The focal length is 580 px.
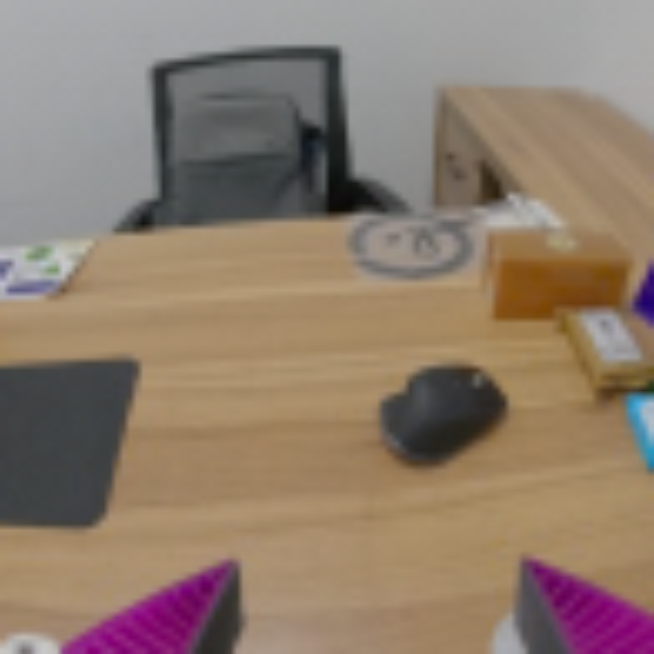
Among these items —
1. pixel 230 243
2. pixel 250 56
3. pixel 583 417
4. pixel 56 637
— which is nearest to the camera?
pixel 56 637

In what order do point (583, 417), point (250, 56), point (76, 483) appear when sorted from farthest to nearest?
point (250, 56)
point (583, 417)
point (76, 483)

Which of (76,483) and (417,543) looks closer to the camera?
(417,543)

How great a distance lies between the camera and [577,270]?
1.888 ft

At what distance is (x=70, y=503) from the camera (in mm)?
439

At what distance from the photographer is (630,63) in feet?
4.038

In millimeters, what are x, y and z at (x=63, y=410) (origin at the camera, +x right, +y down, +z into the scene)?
(-260, 78, 528)

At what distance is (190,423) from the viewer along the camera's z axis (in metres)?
0.514

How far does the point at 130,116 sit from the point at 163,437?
156.4 centimetres

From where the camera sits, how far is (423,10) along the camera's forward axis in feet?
5.230

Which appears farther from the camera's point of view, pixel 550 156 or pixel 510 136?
pixel 510 136

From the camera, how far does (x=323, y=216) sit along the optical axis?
118.0 centimetres

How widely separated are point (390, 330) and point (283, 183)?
0.622 m

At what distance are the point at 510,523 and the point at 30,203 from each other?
2018 millimetres

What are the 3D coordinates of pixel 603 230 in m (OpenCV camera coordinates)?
(0.404, -0.147, 0.785)

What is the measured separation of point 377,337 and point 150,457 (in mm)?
258

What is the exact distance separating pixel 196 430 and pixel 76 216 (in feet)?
5.630

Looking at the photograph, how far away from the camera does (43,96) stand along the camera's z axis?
167.8 centimetres

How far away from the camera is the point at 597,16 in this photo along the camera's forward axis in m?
1.347

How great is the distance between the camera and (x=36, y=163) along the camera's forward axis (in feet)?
5.951

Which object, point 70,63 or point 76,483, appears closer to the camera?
point 76,483

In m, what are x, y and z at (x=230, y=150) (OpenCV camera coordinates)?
(-0.197, -0.353, 1.123)

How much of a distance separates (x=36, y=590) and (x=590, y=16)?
1783 mm
